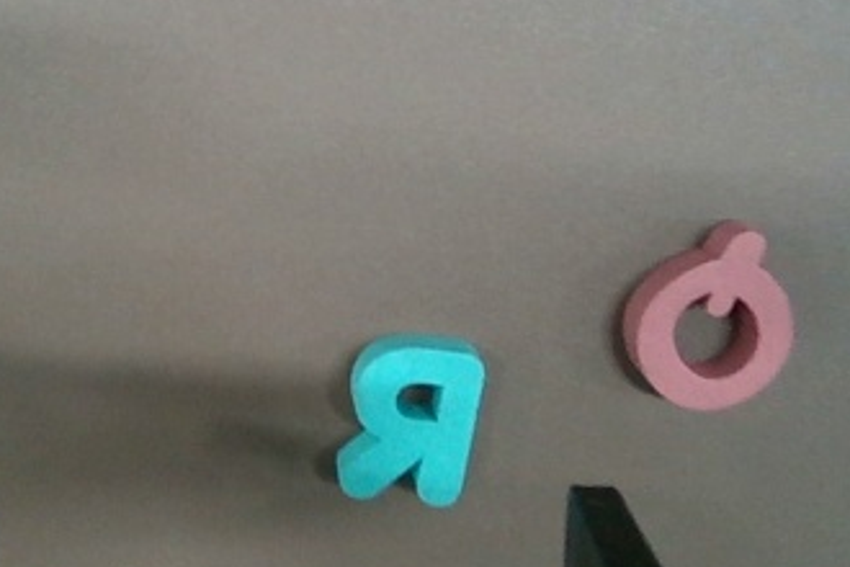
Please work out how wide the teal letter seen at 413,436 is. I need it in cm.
Somewhere near 2.4 cm.
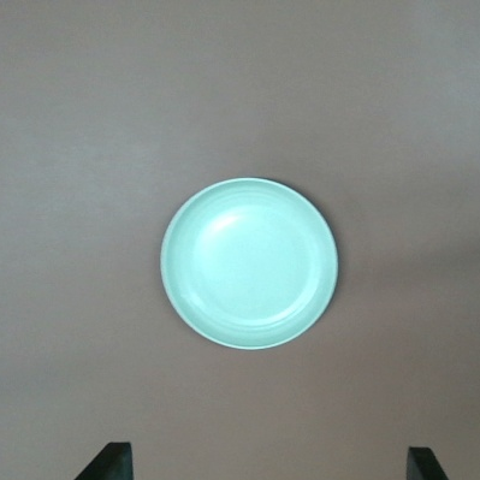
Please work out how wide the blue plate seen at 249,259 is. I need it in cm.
Somewhere near 20.0 cm.
